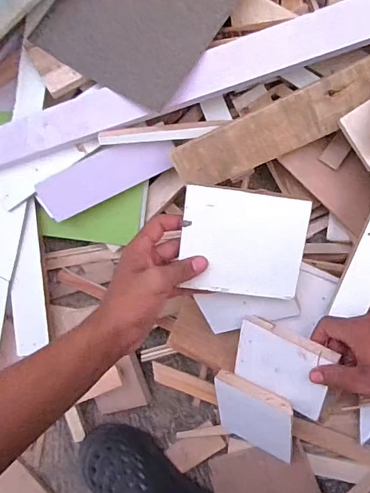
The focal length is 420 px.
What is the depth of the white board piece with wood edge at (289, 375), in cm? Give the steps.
Opposite edges: (237, 345), (327, 389)
True size ≈ 11.5 cm
Size in pixels = √((327 - 237)² + (389 - 345)²) = 100 px
Distance from the camera = focal length × true size / size in pixels = 420 × 11.5 / 100 = 48.3 cm
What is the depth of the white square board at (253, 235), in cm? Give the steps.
Opposite edges: (180, 236), (304, 249)
True size ≈ 12.8 cm
Size in pixels = √((304 - 180)² + (249 - 236)²) = 125 px
Distance from the camera = focal length × true size / size in pixels = 420 × 12.8 / 125 = 43.0 cm
